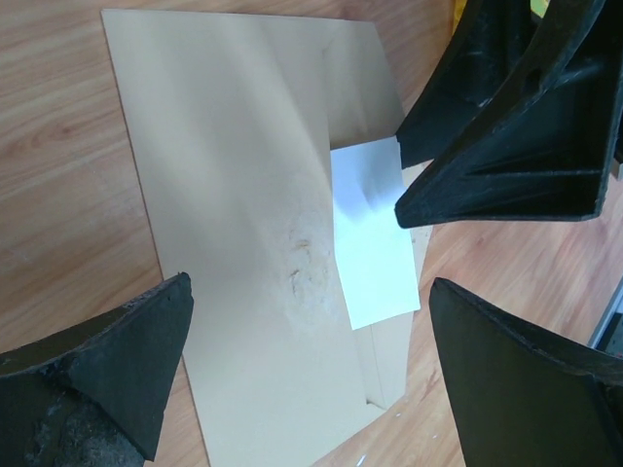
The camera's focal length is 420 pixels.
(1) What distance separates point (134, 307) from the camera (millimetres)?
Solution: 108 mm
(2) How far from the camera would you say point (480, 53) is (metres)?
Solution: 0.19 m
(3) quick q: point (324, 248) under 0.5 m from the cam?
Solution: yes
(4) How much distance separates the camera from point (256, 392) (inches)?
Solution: 8 in
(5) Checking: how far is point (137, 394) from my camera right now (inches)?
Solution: 4 in
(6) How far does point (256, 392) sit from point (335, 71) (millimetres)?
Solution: 162 mm
